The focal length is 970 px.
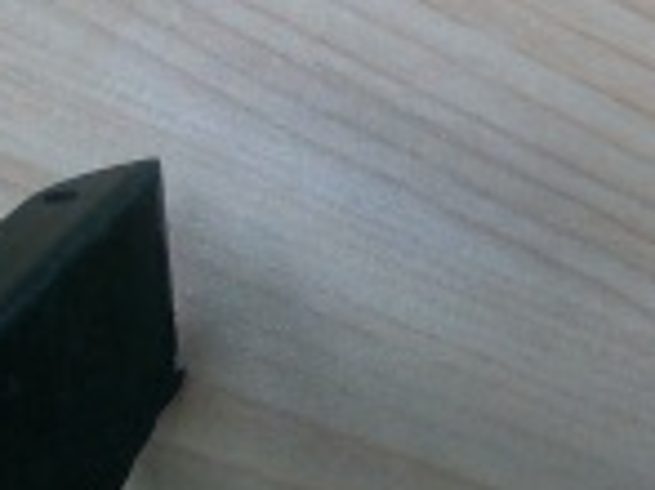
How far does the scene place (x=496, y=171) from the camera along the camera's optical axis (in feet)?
0.370

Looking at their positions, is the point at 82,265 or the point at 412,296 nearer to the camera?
the point at 82,265

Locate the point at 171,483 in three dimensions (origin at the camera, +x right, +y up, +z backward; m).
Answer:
(-0.015, -0.023, -0.101)

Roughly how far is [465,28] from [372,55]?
0.042ft

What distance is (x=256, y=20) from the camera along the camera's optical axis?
4.89 inches

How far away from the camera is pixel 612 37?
120mm

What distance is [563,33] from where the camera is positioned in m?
0.121

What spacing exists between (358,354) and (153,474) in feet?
0.077

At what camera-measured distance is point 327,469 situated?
10.0cm

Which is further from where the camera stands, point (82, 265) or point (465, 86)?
point (465, 86)

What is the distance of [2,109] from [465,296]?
0.196 feet

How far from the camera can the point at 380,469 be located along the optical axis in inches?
3.92

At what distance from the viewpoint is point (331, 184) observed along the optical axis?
0.372 feet

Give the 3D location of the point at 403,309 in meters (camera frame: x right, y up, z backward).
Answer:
(0.009, -0.007, -0.106)

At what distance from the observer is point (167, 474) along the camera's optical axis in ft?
0.331

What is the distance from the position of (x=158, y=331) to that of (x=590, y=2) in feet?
0.232

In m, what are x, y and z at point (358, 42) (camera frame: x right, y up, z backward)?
(0.004, 0.026, -0.122)

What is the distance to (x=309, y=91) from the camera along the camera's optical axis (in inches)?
4.69

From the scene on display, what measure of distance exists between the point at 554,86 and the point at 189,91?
45mm

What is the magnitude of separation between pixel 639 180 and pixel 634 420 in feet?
0.095
